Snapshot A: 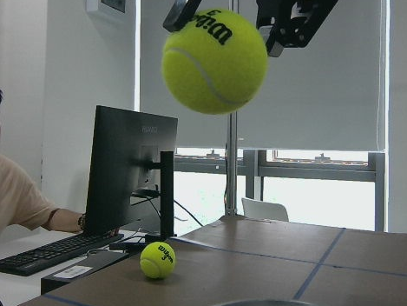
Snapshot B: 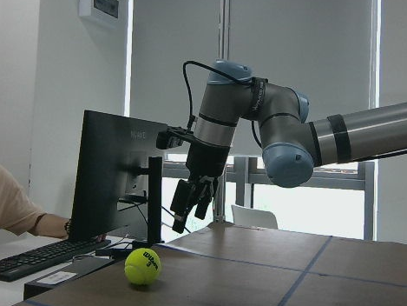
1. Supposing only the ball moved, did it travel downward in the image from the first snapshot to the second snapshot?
yes
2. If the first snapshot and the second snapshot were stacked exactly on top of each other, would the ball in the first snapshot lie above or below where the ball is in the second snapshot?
above
